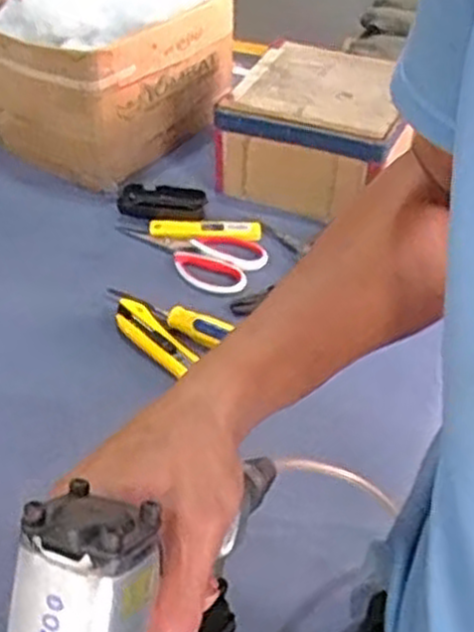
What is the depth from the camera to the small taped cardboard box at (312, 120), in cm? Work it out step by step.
Edge pixels: (214, 133), (412, 133)
Real size parallel to the image plane ≈ 25.6 cm
Size in pixels = 412 − 214 = 198 px
Focal length ≈ 780 px
Depth = focal length × real size / size in pixels = 780 × 25.6 / 198 = 100.8 cm
